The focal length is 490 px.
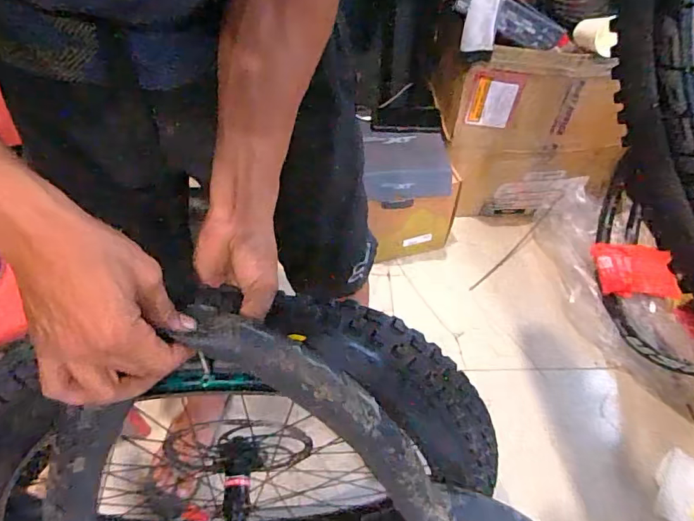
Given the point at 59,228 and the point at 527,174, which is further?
the point at 527,174

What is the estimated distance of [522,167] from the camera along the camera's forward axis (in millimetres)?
1178

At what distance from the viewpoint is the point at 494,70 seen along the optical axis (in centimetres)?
100.0

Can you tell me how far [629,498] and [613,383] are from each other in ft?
0.77

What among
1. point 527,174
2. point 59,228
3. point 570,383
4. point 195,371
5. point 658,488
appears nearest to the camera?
point 59,228

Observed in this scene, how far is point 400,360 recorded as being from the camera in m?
0.45

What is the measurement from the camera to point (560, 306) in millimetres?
1178

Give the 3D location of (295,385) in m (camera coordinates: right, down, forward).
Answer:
(-0.039, 0.094, 0.371)

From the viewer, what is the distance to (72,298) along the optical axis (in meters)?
0.29

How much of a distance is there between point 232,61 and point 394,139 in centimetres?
76.8

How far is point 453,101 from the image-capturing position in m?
1.10

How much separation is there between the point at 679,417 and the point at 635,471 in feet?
0.58

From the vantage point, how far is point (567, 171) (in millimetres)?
1311

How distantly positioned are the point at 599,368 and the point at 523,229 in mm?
396

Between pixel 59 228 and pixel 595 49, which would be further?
pixel 595 49

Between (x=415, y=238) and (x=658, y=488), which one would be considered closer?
(x=658, y=488)

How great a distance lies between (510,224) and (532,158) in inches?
8.91

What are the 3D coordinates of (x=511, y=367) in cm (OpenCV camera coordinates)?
(37.1, 24.1, 111.3)

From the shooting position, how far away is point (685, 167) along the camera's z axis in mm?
464

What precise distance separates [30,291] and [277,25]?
258 millimetres

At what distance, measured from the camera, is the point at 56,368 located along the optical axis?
0.32 meters

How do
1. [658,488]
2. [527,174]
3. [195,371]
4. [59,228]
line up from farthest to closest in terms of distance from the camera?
[527,174] > [658,488] > [195,371] > [59,228]

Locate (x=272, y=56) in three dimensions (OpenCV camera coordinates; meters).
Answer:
(-0.059, -0.162, 0.384)
